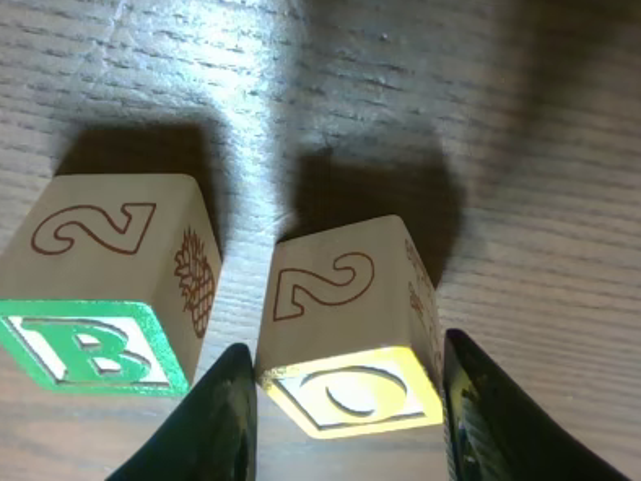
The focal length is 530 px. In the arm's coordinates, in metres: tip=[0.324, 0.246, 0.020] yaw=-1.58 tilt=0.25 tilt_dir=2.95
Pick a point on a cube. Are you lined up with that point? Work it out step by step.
Cube: pixel (347, 356)
Going straight down, the gripper lands at: (332, 379)
Offset right in the picture: about 0.003 m
Offset up in the picture: about 0.013 m
Picture right, in the arm's axes = (cos(yaw), sin(yaw)) = (cos(-1.58), sin(-1.58)) = (-0.009, -1.000)
Picture up, in the arm's axes = (-sin(yaw), cos(yaw)) = (1.000, -0.009)
Move = offset right * picture right + offset up * picture up = 0.003 * (-0.009, -1.000) + 0.013 * (1.000, -0.009) = (0.013, -0.003) m
Target = tip + move = (0.324, 0.246) + (0.013, -0.003) = (0.337, 0.243) m
Length of the move = sqrt(0.013^2 + (-0.003)^2) = 0.013 m
Lined up (within 0.02 m)? 0.013 < 0.02, so yes
